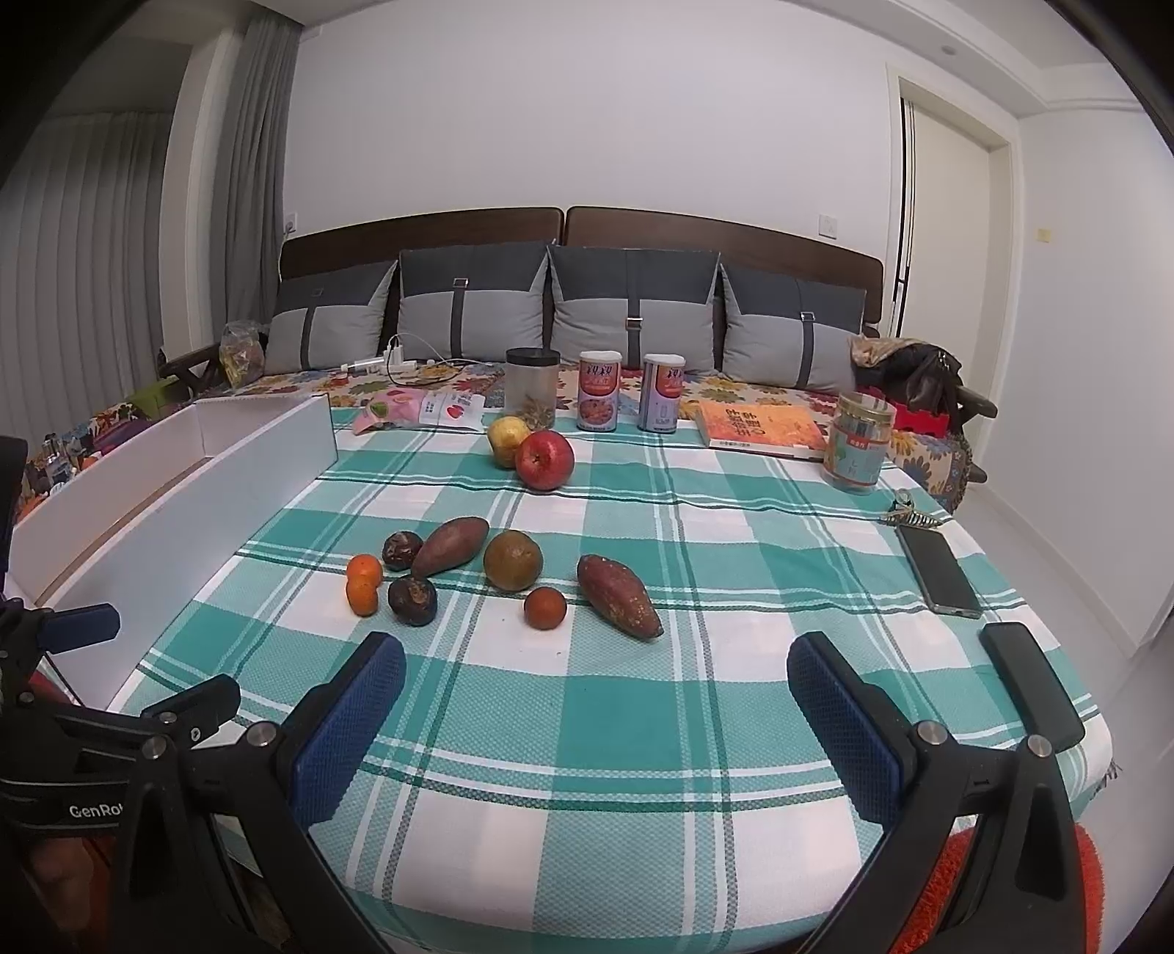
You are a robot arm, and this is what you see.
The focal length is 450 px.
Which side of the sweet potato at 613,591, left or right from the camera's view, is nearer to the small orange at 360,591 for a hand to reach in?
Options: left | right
left
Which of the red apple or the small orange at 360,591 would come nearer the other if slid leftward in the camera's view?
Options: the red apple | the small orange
the red apple
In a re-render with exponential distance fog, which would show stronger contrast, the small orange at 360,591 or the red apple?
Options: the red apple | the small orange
the small orange
